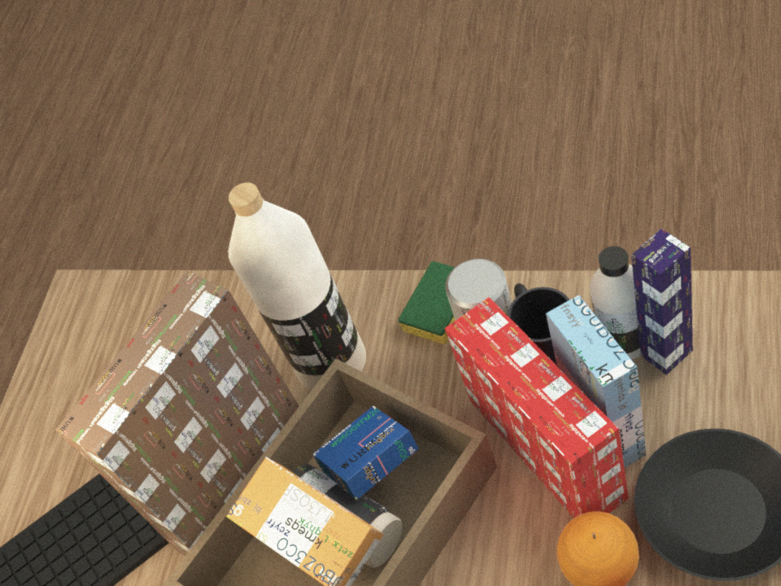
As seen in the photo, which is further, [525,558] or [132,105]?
[132,105]

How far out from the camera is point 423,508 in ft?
3.826

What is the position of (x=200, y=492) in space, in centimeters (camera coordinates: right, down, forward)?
(-19.2, 20.2, 110.5)

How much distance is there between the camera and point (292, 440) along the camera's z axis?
3.891 feet

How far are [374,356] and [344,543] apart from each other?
314 mm

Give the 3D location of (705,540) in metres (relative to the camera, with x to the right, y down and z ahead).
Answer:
(0.310, 0.244, 1.074)

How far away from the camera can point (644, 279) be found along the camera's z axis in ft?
3.535

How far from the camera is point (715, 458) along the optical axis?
3.661 ft

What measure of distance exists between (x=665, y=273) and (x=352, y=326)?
1.222 ft

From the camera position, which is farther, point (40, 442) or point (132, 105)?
point (132, 105)

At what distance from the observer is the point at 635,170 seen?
2.373 metres

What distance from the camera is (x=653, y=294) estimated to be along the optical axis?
1083 mm

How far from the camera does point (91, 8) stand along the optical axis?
319.2cm

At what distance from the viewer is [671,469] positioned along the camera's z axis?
3.665ft

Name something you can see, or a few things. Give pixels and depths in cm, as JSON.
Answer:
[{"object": "box", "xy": [664, 300], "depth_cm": 108.2}]

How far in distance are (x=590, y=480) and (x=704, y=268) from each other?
1253 millimetres

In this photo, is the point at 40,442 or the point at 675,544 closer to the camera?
the point at 675,544

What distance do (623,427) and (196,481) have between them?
0.428m
